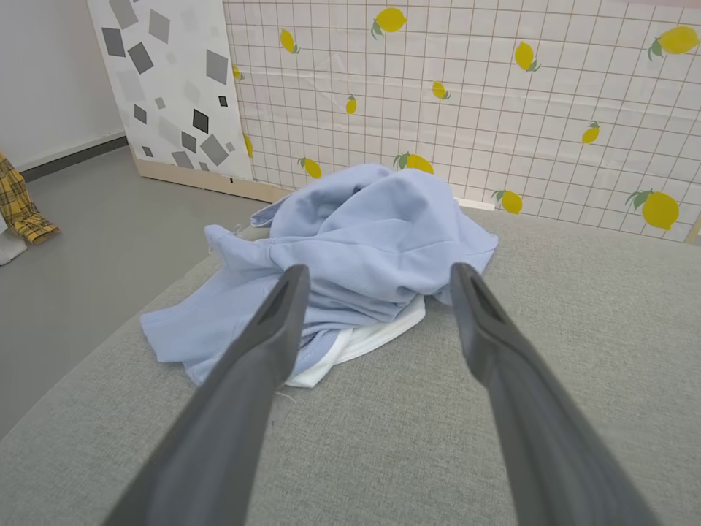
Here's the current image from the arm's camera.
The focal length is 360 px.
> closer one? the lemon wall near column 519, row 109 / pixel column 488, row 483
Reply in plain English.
Pixel column 488, row 483 is closer.
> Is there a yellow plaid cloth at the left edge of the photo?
Yes, part of a yellow plaid cloth is visible at the left edge.
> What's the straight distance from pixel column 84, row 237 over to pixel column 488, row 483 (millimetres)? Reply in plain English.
My estimate is 1351mm.
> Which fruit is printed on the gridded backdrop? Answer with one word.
Lemon
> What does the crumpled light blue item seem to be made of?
It seems to be made of soft fabric.
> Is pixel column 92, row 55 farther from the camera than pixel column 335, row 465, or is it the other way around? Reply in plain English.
It would be pixel column 92, row 55.
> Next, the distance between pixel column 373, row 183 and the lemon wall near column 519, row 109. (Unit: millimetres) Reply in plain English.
approx 709mm
